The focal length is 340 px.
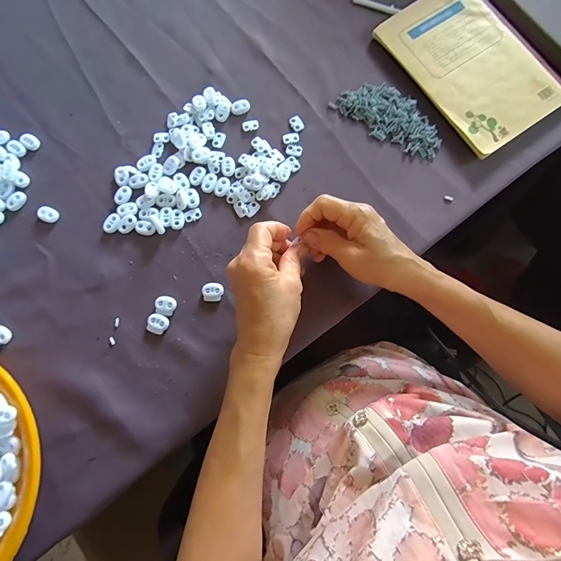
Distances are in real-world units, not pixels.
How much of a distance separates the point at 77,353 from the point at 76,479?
0.393 ft

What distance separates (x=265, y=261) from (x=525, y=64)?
1.344 ft

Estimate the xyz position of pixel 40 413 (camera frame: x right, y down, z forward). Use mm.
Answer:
(-241, 133, 339)

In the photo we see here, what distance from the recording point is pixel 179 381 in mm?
344

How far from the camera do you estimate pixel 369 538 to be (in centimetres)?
20.5

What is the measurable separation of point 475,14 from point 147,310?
1.745ft

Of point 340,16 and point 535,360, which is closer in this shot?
point 535,360

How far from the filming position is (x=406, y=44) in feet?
1.325

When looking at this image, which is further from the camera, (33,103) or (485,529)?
(33,103)

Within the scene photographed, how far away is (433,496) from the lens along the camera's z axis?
0.216 metres

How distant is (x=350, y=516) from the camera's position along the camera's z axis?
231mm

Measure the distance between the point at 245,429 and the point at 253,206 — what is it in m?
0.229

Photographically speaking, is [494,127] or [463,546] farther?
[494,127]

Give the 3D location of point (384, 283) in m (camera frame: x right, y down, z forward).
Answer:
(0.095, 0.003, 0.305)

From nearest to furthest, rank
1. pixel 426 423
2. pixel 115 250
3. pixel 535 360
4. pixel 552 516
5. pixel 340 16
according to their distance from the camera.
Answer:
pixel 552 516 < pixel 426 423 < pixel 535 360 < pixel 115 250 < pixel 340 16

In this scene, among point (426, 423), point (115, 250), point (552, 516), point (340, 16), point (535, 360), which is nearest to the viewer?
point (552, 516)

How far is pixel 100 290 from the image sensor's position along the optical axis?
364 millimetres

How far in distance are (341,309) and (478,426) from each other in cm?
15.9

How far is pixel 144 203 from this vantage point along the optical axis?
37.6 centimetres

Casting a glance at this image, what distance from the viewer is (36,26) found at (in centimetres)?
42.2

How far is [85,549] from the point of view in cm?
53.2

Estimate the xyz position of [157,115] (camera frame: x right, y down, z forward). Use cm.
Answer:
(-14.8, -19.8, 40.0)

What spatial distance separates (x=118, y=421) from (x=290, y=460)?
0.174 meters
